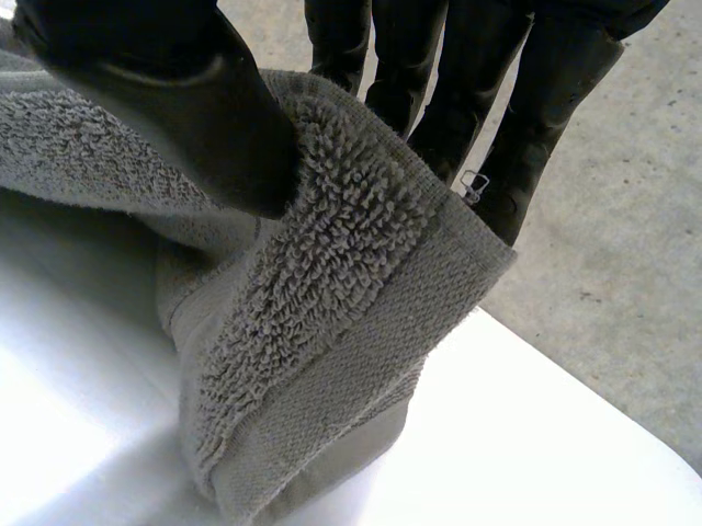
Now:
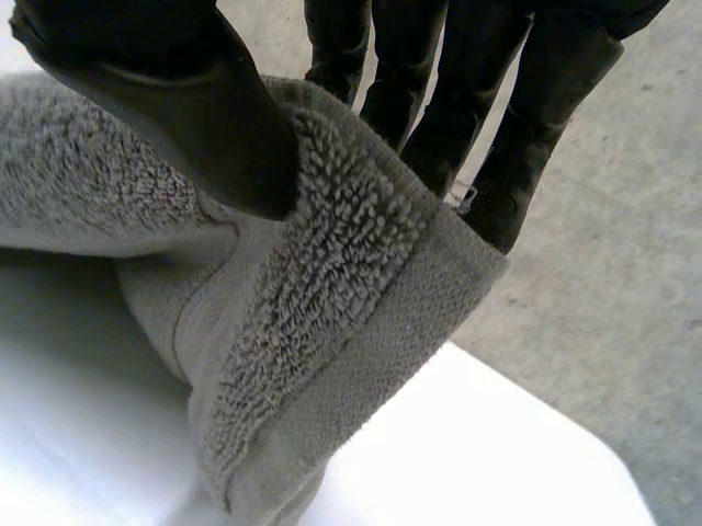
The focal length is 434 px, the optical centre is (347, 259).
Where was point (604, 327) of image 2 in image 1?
[690, 330]
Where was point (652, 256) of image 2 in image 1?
out of view
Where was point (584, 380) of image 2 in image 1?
[659, 386]
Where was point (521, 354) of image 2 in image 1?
[590, 352]
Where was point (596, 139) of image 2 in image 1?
[700, 125]
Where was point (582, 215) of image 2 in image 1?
[675, 207]
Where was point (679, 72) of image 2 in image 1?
out of view
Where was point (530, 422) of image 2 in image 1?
[600, 423]
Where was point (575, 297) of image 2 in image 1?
[658, 295]
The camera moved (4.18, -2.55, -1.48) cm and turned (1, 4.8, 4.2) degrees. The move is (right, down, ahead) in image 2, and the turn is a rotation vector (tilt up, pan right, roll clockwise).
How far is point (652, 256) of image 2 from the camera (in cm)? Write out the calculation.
Same point in image 1: out of view, so can't triangulate
Estimated depth ≈ 59.2 cm
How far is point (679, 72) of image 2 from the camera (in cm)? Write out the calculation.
Same point in image 1: out of view, so can't triangulate
Estimated depth ≈ 55.8 cm
